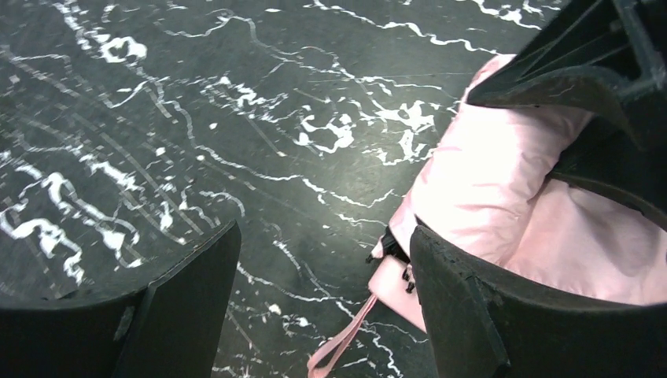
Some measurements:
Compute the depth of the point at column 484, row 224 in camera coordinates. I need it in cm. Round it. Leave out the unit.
17
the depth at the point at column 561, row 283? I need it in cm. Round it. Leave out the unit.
17
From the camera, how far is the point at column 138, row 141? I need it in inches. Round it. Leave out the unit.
11
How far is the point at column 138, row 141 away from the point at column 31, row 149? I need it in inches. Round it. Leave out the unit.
4
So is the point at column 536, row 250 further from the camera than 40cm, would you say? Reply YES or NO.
NO
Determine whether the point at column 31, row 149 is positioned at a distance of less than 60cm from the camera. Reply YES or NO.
YES
